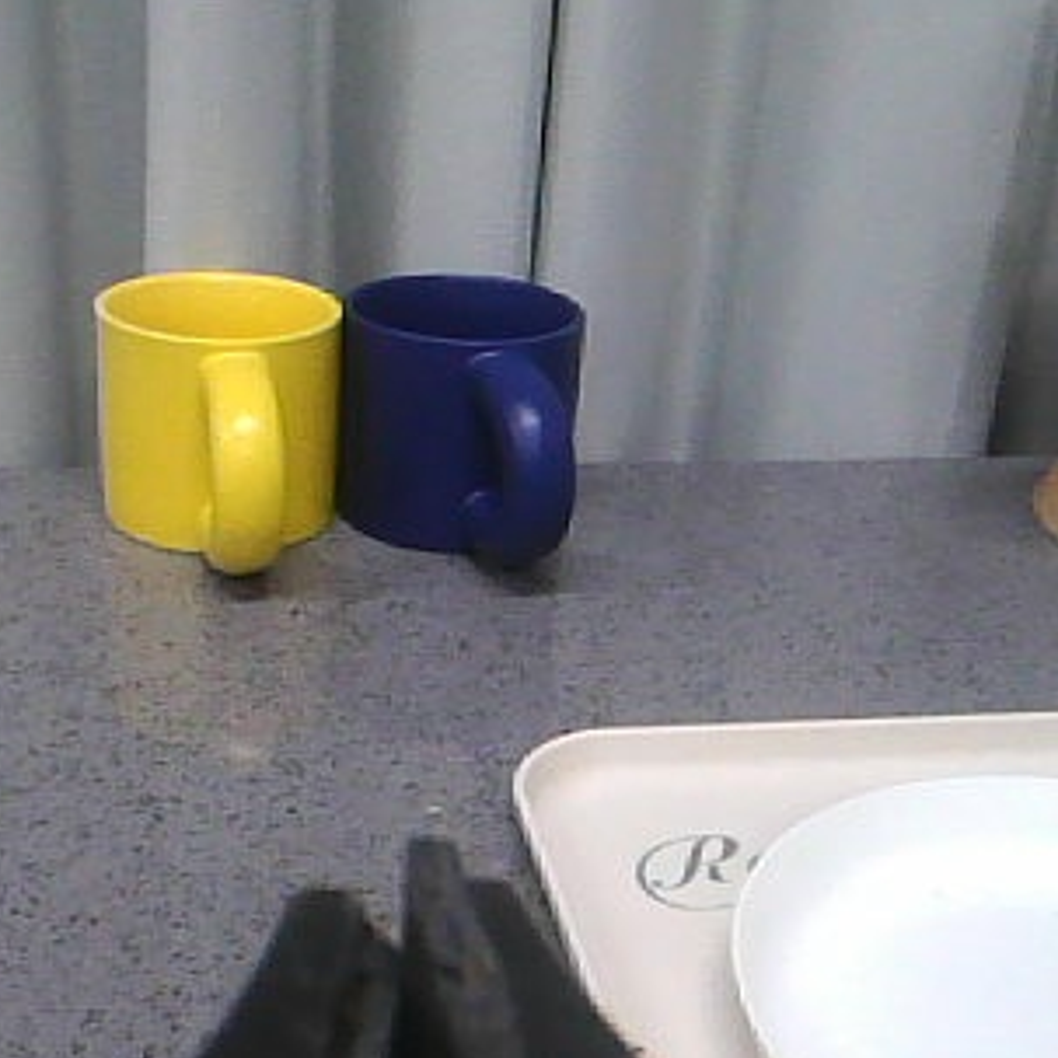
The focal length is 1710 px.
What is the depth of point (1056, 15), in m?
0.646
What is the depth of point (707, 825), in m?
0.469
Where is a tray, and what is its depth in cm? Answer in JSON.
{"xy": [644, 818], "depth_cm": 47.1}
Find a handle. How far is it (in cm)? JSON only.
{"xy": [239, 522], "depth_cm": 57.2}
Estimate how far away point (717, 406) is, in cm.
72.7
